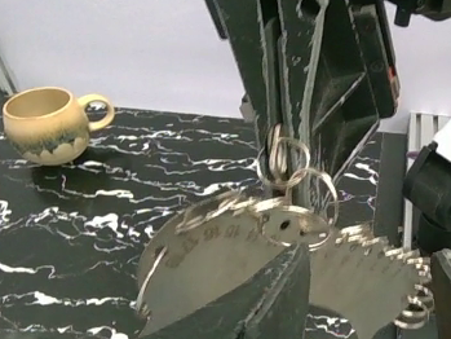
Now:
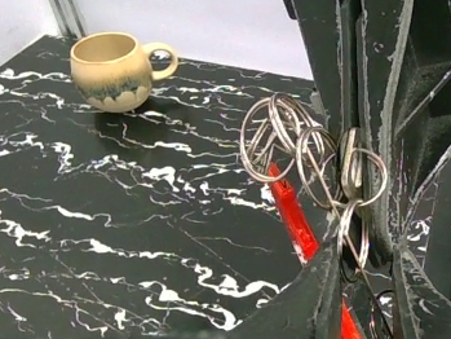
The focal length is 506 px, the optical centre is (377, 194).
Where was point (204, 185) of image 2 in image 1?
[149, 229]
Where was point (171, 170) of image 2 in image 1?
[114, 216]
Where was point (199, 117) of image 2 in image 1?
[139, 163]
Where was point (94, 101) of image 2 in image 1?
[31, 156]
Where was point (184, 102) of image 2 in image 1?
[123, 150]
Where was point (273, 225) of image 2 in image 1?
hidden
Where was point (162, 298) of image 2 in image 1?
out of view
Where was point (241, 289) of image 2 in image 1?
hidden
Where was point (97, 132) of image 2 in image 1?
[35, 186]
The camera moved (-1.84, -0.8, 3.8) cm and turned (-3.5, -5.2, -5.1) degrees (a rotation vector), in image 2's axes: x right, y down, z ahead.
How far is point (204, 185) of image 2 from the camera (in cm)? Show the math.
Match in image 1: (149, 229)
Lens distortion: small
Corrected for the turn = (149, 229) rotated by (3.5, 5.2, 5.1) degrees = (202, 180)
Parallax in y = 180 - 185 = -5 px, too small to triangulate
Estimated depth ≈ 63.5 cm
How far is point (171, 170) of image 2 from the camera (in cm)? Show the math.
Match in image 1: (114, 216)
Lens distortion: small
Corrected for the turn = (114, 216) rotated by (3.5, 5.2, 5.1) degrees = (170, 164)
Parallax in y = 164 - 170 = -6 px, too small to triangulate
Estimated depth ≈ 64.9 cm
